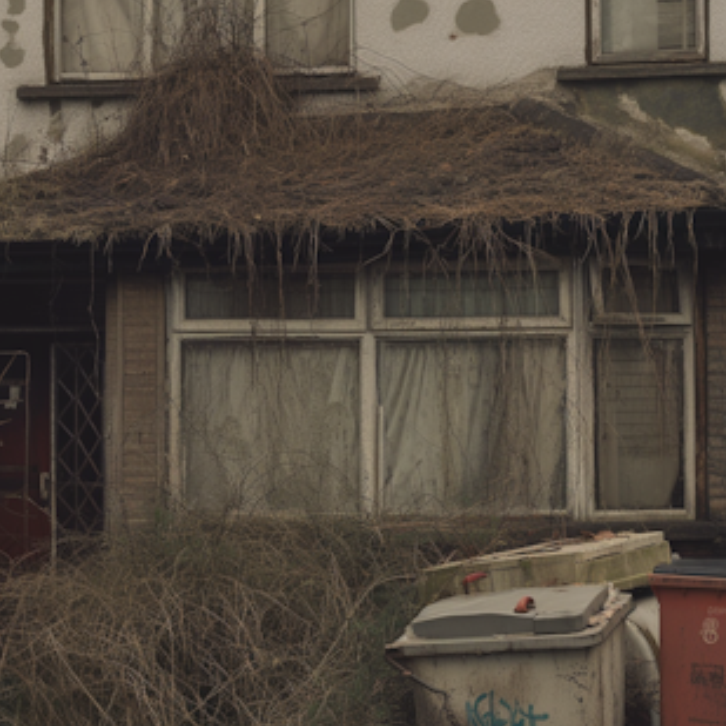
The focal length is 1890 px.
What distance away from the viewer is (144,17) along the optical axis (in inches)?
497

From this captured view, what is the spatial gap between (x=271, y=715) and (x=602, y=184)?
13.3ft

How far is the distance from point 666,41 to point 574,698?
5.56 meters

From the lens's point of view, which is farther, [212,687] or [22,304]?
[22,304]

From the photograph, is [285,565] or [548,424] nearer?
[285,565]

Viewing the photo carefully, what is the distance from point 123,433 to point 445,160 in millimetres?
2556

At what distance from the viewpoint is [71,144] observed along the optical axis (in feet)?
41.2

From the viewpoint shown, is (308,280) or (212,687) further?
(308,280)

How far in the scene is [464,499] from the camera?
1109cm

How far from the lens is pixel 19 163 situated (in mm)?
12593

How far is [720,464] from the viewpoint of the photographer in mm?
10882

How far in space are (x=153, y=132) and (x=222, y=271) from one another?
51.3 inches

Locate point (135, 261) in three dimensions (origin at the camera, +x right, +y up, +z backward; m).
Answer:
(-1.38, 0.61, -11.42)

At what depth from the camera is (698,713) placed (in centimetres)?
778

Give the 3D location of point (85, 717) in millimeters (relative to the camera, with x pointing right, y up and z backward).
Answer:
(-1207, -1541, -8380)

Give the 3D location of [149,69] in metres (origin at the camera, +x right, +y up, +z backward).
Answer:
(-1.42, 1.95, -12.44)

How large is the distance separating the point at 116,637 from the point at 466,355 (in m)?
3.40

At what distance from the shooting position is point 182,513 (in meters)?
10.4

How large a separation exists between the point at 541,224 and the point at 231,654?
3.34 m

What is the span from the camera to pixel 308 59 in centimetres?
1245

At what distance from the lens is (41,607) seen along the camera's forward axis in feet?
29.2
